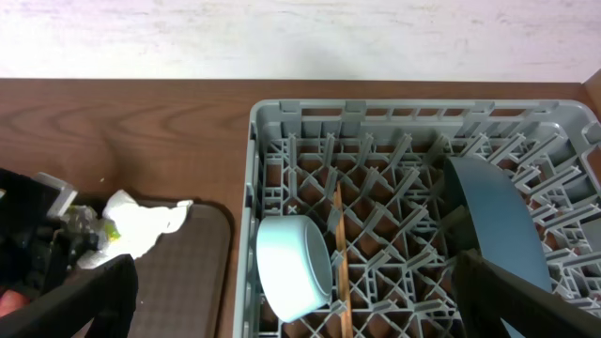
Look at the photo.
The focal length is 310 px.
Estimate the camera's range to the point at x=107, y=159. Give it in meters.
Close to 0.504 meters.

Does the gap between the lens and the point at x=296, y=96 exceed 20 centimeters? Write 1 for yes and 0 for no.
1

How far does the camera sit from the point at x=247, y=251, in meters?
That's 0.338 meters.

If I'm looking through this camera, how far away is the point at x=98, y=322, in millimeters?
Around 70 millimeters.

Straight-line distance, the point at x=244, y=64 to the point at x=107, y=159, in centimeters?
Around 28.6 centimeters, point to point.

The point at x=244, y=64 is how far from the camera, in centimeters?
Roughly 55.8 centimeters from the viewpoint.

